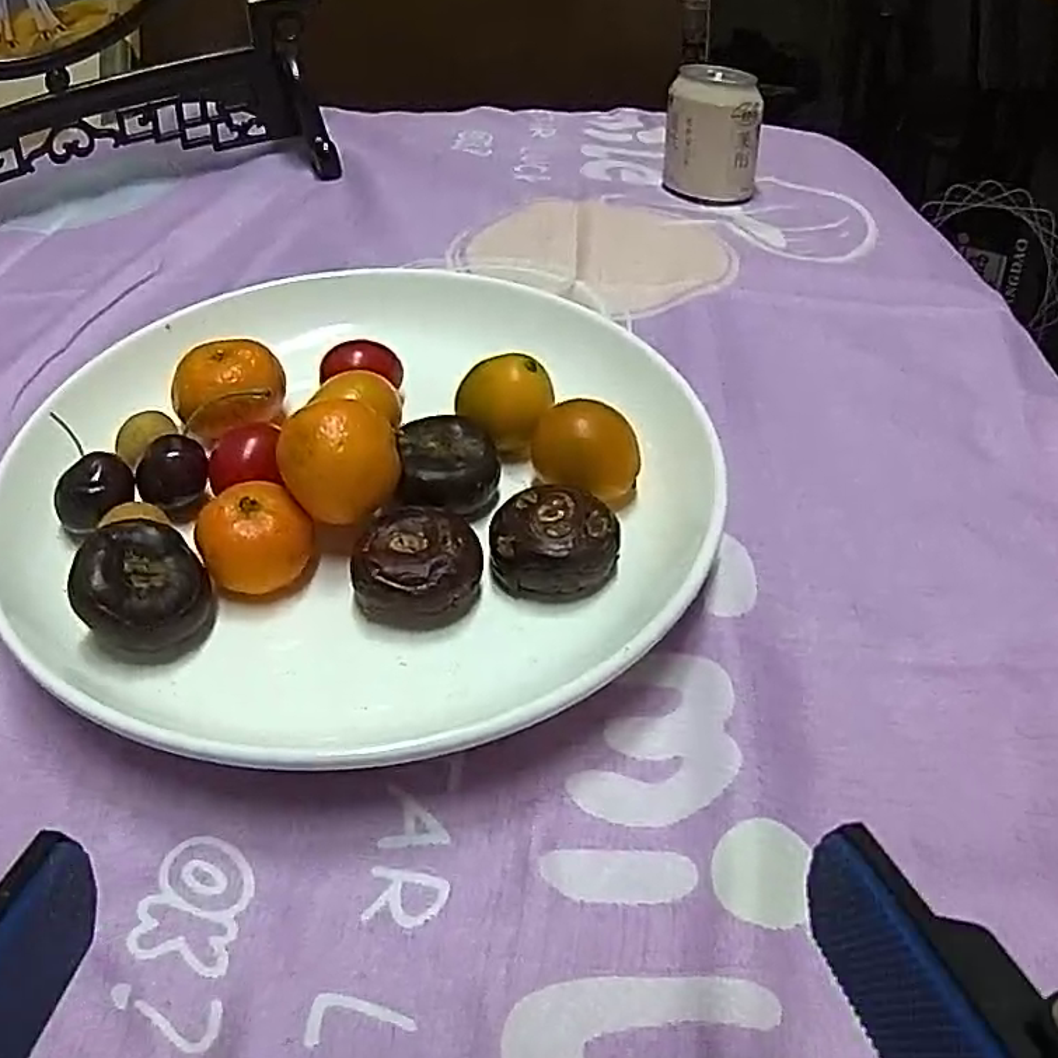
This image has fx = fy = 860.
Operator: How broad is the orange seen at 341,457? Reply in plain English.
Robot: The real width of the orange seen at 341,457 is roughly 38 mm.
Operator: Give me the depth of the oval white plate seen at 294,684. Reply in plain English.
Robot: The z-distance from the camera to the oval white plate seen at 294,684 is 250 mm.
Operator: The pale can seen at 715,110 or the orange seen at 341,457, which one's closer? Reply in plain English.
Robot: The nearer to the camera, of the orange seen at 341,457 and the pale can seen at 715,110, is the orange.
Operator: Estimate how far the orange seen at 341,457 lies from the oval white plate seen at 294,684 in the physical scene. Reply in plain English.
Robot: Between the oval white plate seen at 294,684 and the orange seen at 341,457, the distance is 73 mm.
